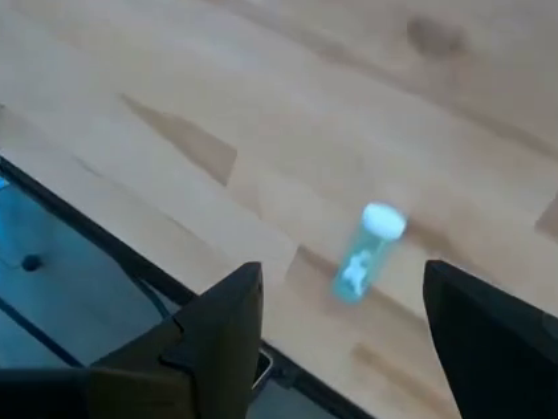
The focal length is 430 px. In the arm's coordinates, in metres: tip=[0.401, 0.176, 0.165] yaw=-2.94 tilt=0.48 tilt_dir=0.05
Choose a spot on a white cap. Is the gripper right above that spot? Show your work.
White cap: at (385, 222)
Spot straight below the gripper: (458, 166)
Gap right in the picture ≈ -0.039 m
Gap up in the picture ≈ -0.038 m
Picture right, in the arm's axes = (cos(yaw), sin(yaw)) = (cos(-2.94), sin(-2.94)) = (-0.980, -0.200)
Picture up, in the arm's axes = (-sin(yaw), cos(yaw)) = (0.200, -0.980)
Move = gap right × picture right + gap up × picture up = -0.039 × (-0.980, -0.200) + (-0.038) × (0.200, -0.980) = (0.031, 0.045) m
Goal = tip + move = (0.401, 0.176) + (0.031, 0.045) = (0.432, 0.221) m
Length of the move = √(0.031² + 0.045²) = 0.055 m
Lined up (within 0.02 m)? 0.055 ≥ 0.02, so no
